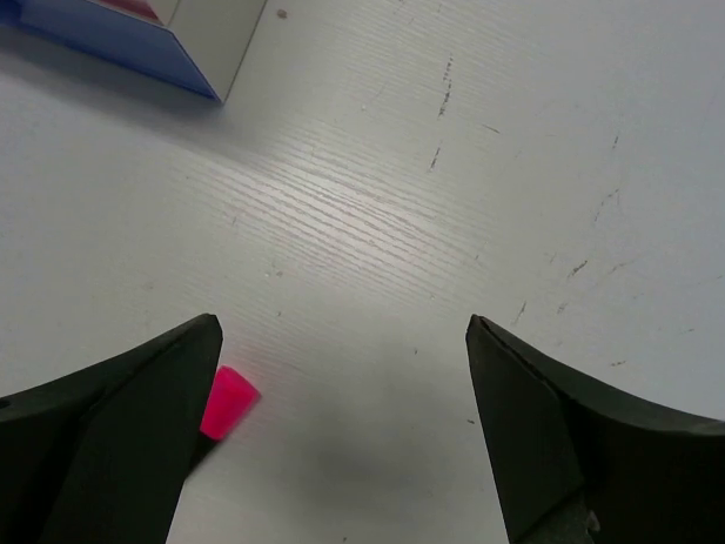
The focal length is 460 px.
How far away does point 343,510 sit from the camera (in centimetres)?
26.1

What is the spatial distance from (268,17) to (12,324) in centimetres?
23.6

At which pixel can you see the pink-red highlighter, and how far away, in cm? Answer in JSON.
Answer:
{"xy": [229, 402], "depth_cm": 24.8}

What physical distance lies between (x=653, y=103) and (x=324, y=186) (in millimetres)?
205

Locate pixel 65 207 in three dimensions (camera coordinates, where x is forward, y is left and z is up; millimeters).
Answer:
(268, 175, 38)

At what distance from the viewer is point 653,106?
0.275 m

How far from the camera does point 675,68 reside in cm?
27.7

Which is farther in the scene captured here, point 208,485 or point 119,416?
point 208,485

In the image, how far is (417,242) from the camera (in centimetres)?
26.9

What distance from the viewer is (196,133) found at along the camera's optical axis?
0.888 feet

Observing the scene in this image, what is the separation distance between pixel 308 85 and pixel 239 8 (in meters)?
0.053

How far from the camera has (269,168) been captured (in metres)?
0.270

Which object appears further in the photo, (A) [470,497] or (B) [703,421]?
(A) [470,497]

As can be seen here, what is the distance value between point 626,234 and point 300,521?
0.253 m

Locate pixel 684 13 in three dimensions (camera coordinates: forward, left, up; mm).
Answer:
(279, -197, 158)

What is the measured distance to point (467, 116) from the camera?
273mm

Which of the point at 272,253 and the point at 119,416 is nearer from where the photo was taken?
the point at 119,416

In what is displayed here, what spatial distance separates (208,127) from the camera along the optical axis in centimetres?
27.1
